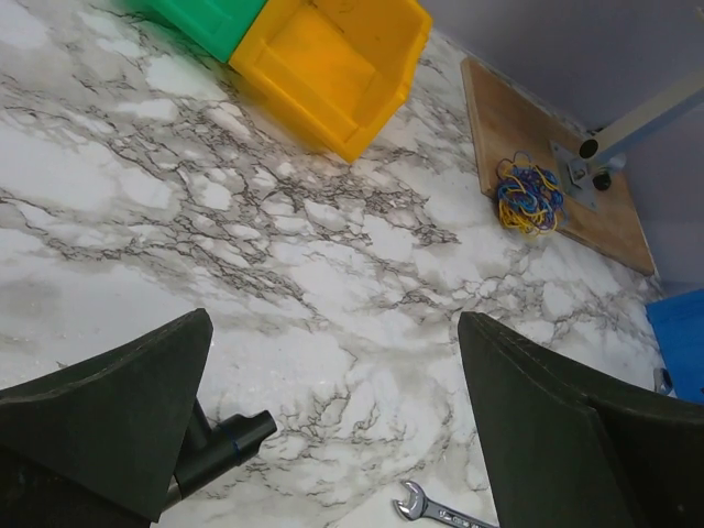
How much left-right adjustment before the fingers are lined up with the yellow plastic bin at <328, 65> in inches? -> left: 0.8
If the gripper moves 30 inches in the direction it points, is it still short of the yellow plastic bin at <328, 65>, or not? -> Nope.
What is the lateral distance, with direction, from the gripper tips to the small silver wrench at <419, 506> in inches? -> right: 2.1
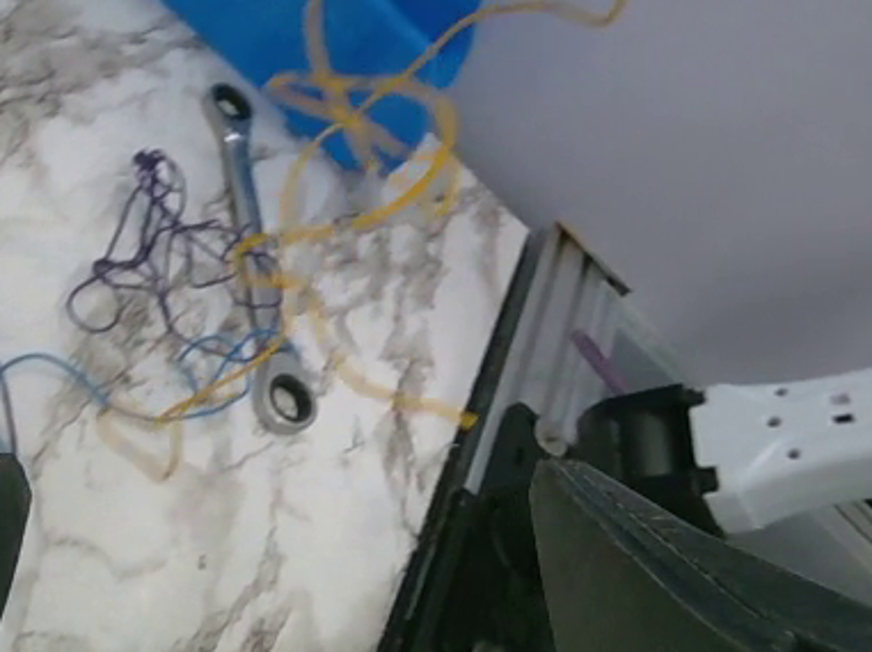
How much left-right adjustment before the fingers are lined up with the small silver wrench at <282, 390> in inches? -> left: 0.6
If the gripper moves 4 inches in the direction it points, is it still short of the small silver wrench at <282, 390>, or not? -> Yep.
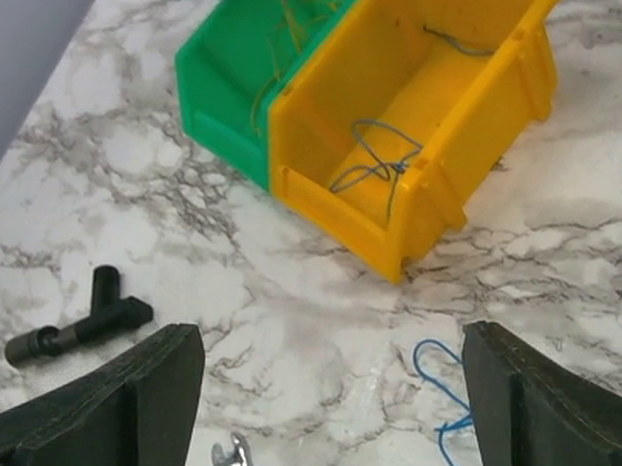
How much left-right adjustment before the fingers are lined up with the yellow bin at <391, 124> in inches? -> right: 1.3
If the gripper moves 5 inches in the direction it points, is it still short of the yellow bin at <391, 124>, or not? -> Yep.
